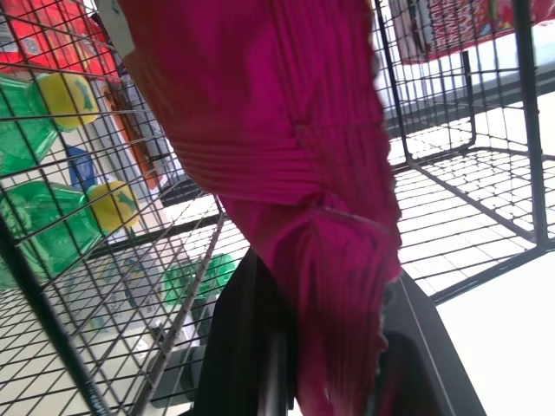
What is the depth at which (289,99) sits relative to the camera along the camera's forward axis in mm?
59

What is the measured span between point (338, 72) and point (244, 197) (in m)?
0.03

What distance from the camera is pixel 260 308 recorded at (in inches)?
2.50

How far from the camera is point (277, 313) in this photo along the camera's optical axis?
0.07 m

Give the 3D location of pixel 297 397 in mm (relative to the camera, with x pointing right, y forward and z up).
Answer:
(4, 69, -38)

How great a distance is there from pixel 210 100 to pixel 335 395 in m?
0.06

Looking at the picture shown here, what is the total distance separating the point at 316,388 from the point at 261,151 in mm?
48

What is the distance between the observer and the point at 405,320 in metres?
0.06

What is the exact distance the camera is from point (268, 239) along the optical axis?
0.218ft

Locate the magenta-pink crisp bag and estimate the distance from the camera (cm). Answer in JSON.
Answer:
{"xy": [286, 156], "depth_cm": 6.2}

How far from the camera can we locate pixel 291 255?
0.213 ft

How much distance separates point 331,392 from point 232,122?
0.181 ft

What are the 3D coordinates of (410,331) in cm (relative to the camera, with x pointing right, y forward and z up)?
(2.4, 6.1, -2.2)

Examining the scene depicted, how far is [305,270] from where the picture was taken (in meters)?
0.06

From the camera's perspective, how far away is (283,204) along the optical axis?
6.5 cm
